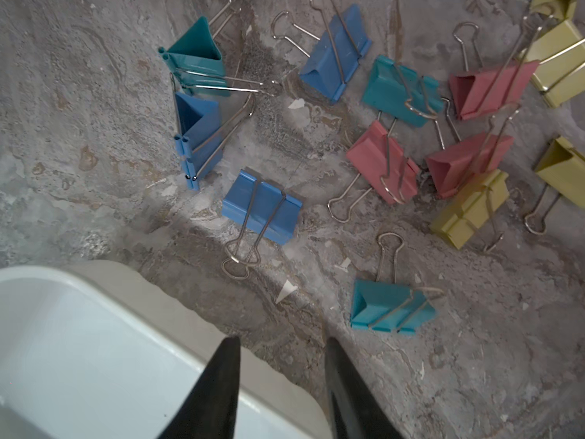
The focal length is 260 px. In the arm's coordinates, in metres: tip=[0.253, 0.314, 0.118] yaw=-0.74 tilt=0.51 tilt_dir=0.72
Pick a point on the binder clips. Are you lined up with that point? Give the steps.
Binder clips: pixel (261, 206)
Spot straight below the gripper: (275, 279)
Gap right in the image ≈ -0.011 m
Gap up in the image ≈ 0.052 m
Image right, in the arm's axes = (cos(yaw), sin(yaw)) = (cos(-0.74), sin(-0.74)) = (0.738, -0.674)
Image up, in the arm's axes = (-sin(yaw), cos(yaw)) = (0.674, 0.738)
Move = gap right · image right + gap up · image up = -0.011 · (0.738, -0.674) + 0.052 · (0.674, 0.738) = (0.027, 0.046) m
Target = tip + move = (0.253, 0.314) + (0.027, 0.046) = (0.280, 0.360) m
Length of the move = √(0.027² + 0.046²) = 0.053 m
Lined up (within 0.02 m)? 0.053 ≥ 0.02, so no
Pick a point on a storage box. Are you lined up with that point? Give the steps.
Storage box: pixel (44, 355)
Spot straight below the gripper: (275, 279)
Gap right in the image ≈ -0.159 m
Gap up in the image ≈ -0.045 m
Image right, in the arm's axes = (cos(yaw), sin(yaw)) = (cos(-0.74), sin(-0.74)) = (0.738, -0.674)
Image up, in the arm's axes = (-sin(yaw), cos(yaw)) = (0.674, 0.738)
Move = gap right · image right + gap up · image up = -0.159 · (0.738, -0.674) + (-0.045) · (0.674, 0.738) = (-0.148, 0.074) m
Target = tip + move = (0.253, 0.314) + (-0.148, 0.074) = (0.105, 0.388) m
Length of the move = √((-0.148)² + 0.074²) = 0.165 m
Lined up (within 0.02 m)? 0.165 ≥ 0.02, so no
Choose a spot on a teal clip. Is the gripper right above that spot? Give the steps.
Teal clip: pixel (389, 307)
Spot straight below the gripper: (275, 279)
Gap right in the image ≈ 0.077 m
Gap up in the image ≈ -0.012 m
Image right, in the arm's axes = (cos(yaw), sin(yaw)) = (cos(-0.74), sin(-0.74)) = (0.738, -0.674)
Image up, in the arm's axes = (-sin(yaw), cos(yaw)) = (0.674, 0.738)
Move = gap right · image right + gap up · image up = 0.077 · (0.738, -0.674) + (-0.012) · (0.674, 0.738) = (0.049, -0.061) m
Target = tip + move = (0.253, 0.314) + (0.049, -0.061) = (0.302, 0.253) m
Length of the move = √(0.049² + (-0.061)²) = 0.078 m
Lined up (within 0.02 m)? 0.078 ≥ 0.02, so no
